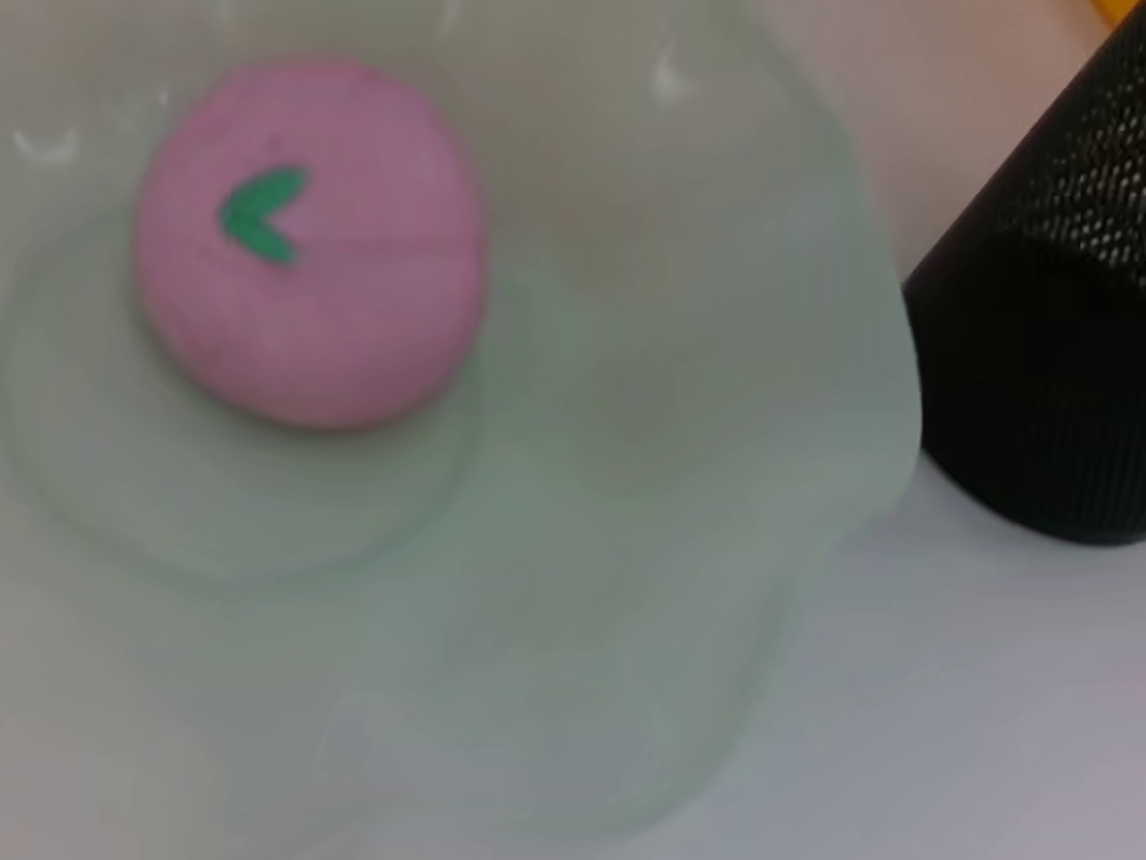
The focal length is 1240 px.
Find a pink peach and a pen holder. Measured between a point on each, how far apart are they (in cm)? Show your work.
Pink peach: pixel (311, 233), depth ≈ 20.7 cm
Pen holder: pixel (1044, 368), depth ≈ 23.5 cm
Gap across the image ≈ 13.5 cm
Depth gap = 23.5 - 20.7 = 2.8 cm
Total distance = √(gap across the image² + depth gap²) = √(13.5² + 2.8²) = 13.8 cm
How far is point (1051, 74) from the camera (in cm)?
34.2
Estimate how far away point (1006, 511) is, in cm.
26.2
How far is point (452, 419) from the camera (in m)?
0.246
